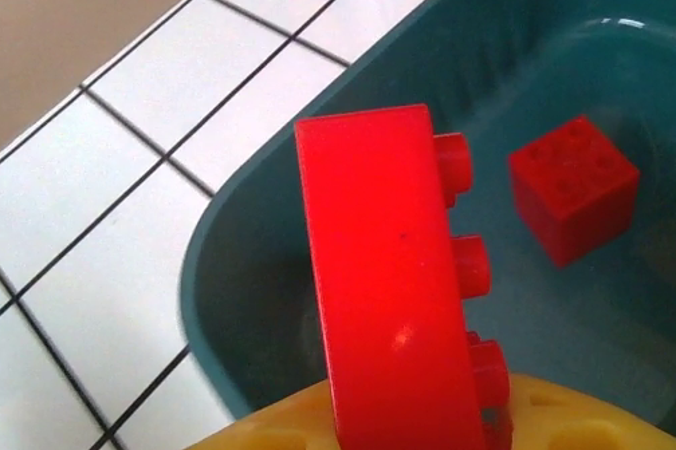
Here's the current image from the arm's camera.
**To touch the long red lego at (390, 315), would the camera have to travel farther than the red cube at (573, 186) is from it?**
No.

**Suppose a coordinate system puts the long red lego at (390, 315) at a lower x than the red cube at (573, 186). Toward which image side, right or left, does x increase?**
Right.

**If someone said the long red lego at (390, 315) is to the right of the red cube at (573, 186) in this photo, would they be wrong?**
Yes.

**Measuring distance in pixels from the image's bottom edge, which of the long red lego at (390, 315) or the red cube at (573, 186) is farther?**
The red cube.

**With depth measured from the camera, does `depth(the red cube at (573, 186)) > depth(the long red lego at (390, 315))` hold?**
Yes.

